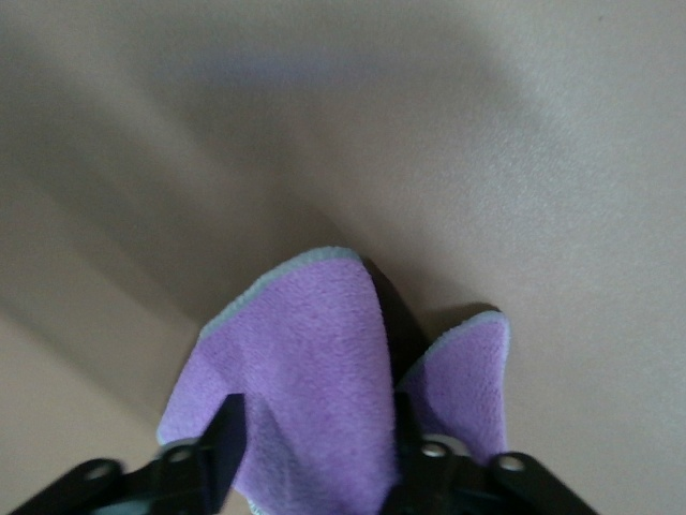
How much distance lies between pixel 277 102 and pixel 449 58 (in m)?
0.058

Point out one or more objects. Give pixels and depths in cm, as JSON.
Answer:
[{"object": "towel", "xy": [311, 334], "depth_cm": 13.8}]

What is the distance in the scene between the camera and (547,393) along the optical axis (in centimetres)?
16.6

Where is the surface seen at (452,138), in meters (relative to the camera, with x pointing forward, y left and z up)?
(0.137, -0.035, 0.040)

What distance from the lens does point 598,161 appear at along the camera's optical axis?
0.132 metres

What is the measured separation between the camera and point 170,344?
18.6cm

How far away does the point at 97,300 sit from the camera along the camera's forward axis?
18.4 cm

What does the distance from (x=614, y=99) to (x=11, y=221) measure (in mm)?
233

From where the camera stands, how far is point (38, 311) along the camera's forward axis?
19.1 cm

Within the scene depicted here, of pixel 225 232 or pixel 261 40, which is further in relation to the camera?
pixel 225 232

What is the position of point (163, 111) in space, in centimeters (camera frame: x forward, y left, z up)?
(14.8, 6.5, 5.3)

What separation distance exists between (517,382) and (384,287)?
0.067 meters

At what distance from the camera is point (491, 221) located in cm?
14.5

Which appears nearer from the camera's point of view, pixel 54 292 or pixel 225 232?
pixel 225 232

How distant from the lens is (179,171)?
156 mm

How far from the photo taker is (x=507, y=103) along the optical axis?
0.428 ft

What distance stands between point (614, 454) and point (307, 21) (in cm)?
20.5
